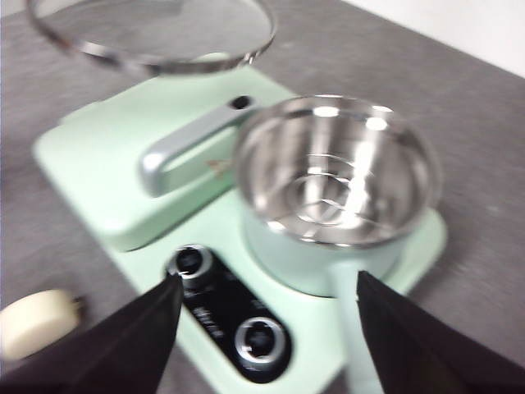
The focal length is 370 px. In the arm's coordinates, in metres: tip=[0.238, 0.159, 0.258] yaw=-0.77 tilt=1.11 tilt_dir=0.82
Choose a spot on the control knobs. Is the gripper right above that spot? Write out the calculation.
Control knobs: pixel (261, 338)
Where the gripper would land: below the picture
Gap right in the picture ≈ -0.010 m
Gap up in the picture ≈ 0.042 m
Picture right, in the arm's axes = (cos(yaw), sin(yaw)) = (cos(-0.77), sin(-0.77)) = (0.718, -0.696)
Picture up, in the arm's axes = (-sin(yaw), cos(yaw)) = (0.696, 0.718)
Move = gap right × picture right + gap up × picture up = -0.010 × (0.718, -0.696) + 0.042 × (0.696, 0.718) = (0.022, 0.037) m
Target = tip + move = (0.238, 0.159) + (0.022, 0.037) = (0.260, 0.196) m
Length of the move = √(0.022² + 0.037²) = 0.043 m
Lined up (within 0.02 m)? 0.043 ≥ 0.02, so no
